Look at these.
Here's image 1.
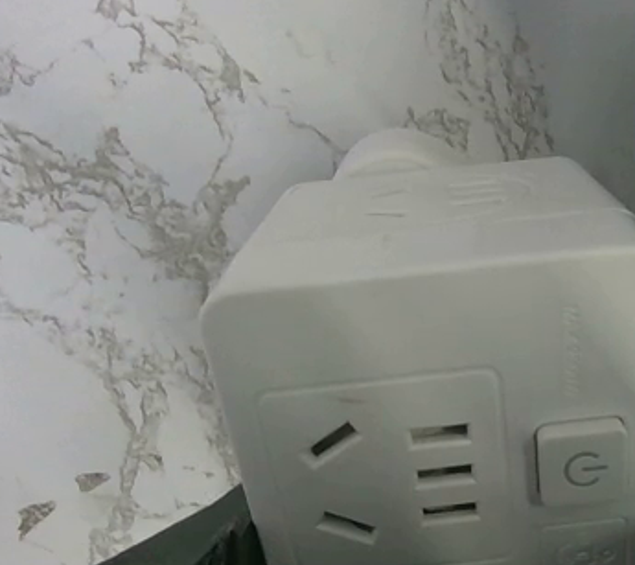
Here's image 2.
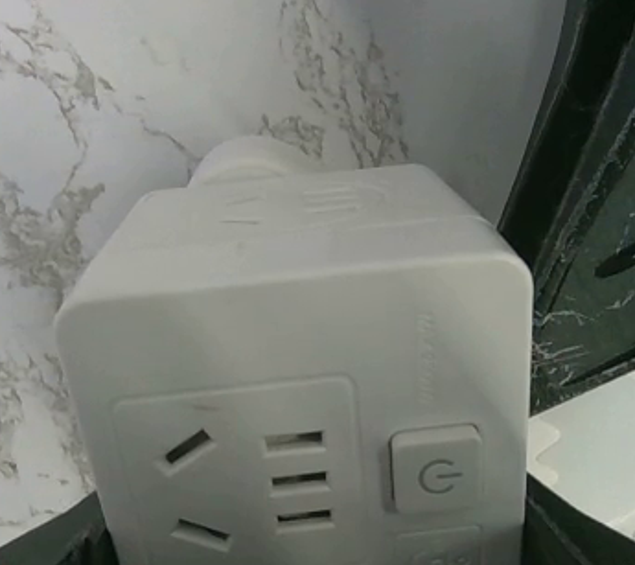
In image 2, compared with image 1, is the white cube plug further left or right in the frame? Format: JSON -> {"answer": "left"}
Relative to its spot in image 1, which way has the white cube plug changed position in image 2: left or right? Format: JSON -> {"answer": "left"}
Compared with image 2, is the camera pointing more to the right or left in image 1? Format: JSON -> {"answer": "left"}
